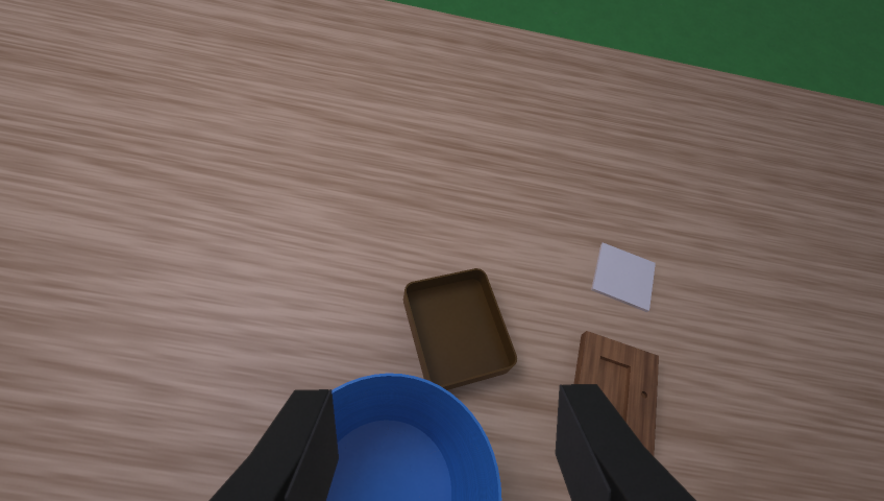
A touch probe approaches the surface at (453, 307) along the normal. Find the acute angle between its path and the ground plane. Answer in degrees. Roughly 90°.
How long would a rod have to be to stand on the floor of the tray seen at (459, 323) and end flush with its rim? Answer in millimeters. Roughly 22 millimetres.
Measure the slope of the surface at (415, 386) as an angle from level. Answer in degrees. Roughly 86°.
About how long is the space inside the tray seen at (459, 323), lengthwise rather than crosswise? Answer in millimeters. Roughly 105 millimetres.
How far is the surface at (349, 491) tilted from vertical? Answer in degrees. Roughly 90°.
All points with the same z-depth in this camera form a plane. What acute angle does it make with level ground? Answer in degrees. Roughly 30°.
